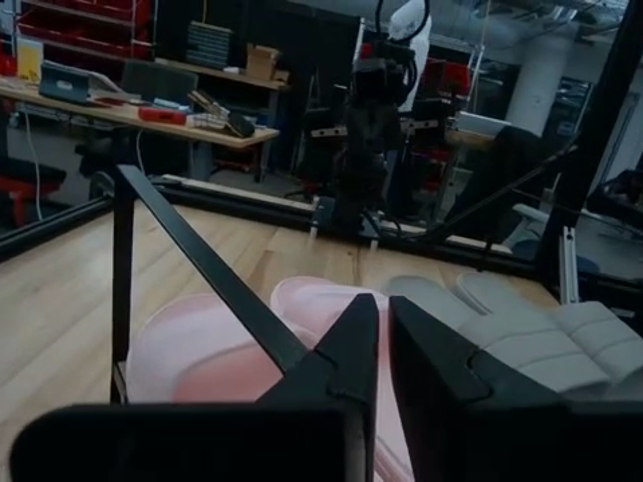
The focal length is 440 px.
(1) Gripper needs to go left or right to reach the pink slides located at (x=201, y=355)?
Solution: Left.
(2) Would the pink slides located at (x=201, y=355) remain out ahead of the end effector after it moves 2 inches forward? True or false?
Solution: True.
